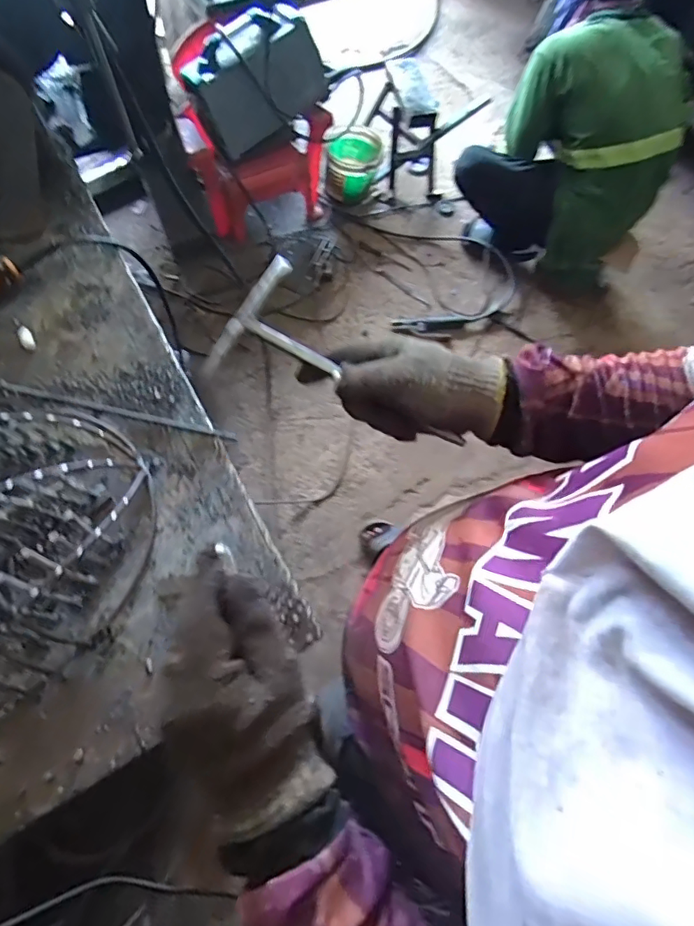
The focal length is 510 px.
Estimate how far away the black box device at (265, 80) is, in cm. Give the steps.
Edge pixels: (198, 115), (319, 53)
Real size ≈ 38.1 cm
Size in pixels = √((319 - 198)² + (115 - 53)²) = 136 px
Depth = focal length × real size / size in pixels = 510 × 38.1 / 136 = 142.9 cm
